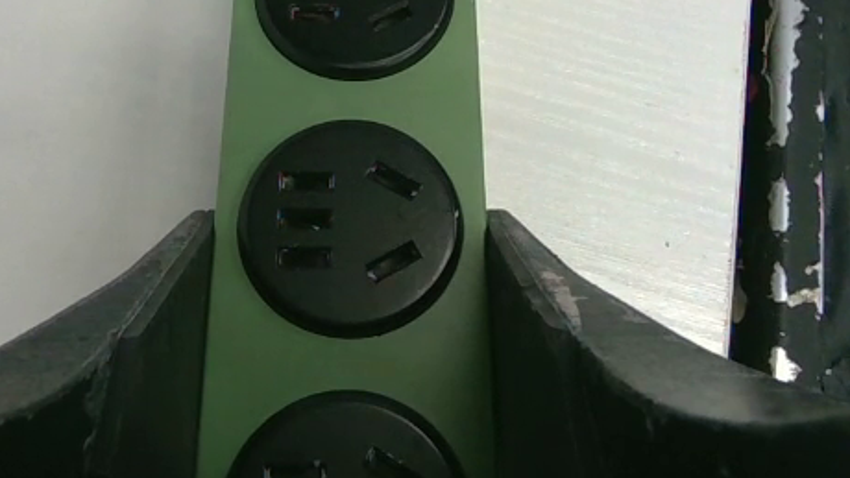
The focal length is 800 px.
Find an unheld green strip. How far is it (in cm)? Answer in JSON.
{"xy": [272, 364], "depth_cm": 12.4}
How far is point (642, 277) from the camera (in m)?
0.16
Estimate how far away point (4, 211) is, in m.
0.16
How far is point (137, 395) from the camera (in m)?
0.08
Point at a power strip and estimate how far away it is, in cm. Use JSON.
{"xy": [348, 366], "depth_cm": 12.3}
